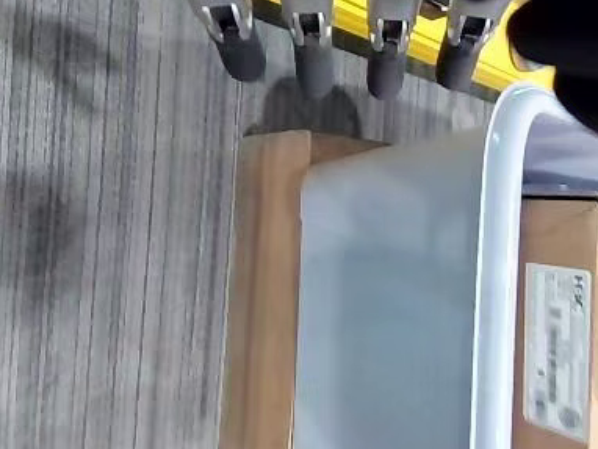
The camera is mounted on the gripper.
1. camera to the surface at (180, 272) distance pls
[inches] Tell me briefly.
The depth of the surface at (180, 272) is 29.3 in.
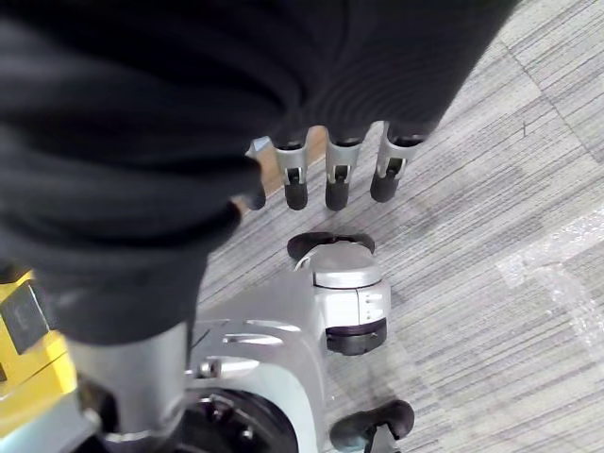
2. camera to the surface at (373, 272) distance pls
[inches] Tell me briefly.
The depth of the surface at (373, 272) is 12.2 in.
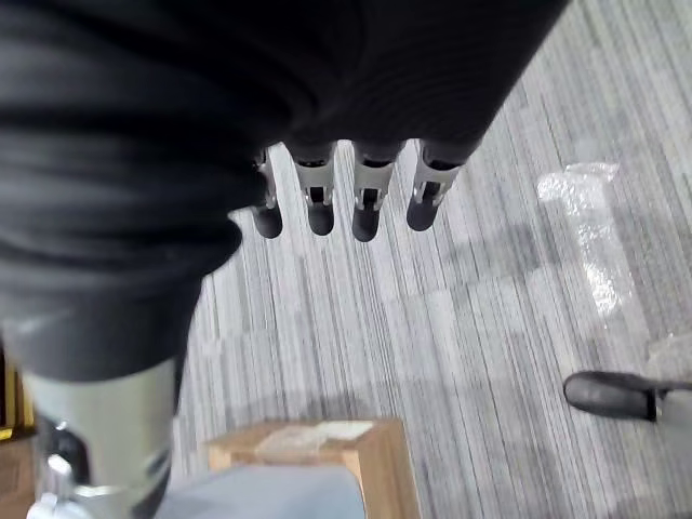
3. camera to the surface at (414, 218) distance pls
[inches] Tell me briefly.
The depth of the surface at (414, 218) is 7.1 in.
